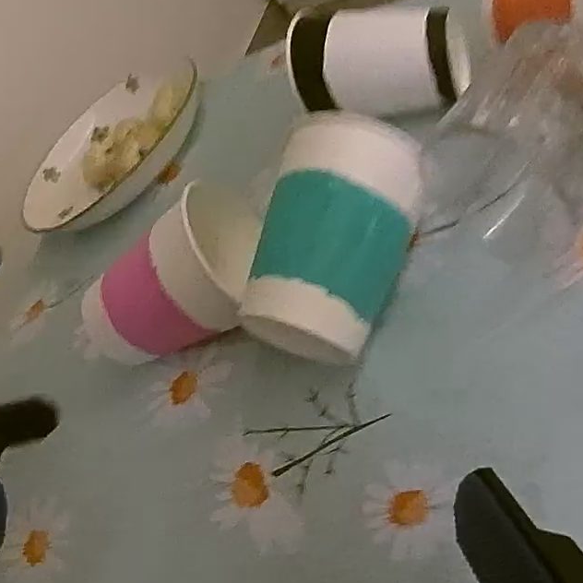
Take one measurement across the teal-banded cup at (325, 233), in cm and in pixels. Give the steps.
Real size ≈ 6.2 cm
Opposite edges: (265, 216), (406, 257)
Apparent size = √((406 - 265)² + (257 - 216)²) = 147 px
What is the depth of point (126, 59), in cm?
101.5
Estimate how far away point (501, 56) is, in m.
0.198
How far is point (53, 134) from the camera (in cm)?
86.7
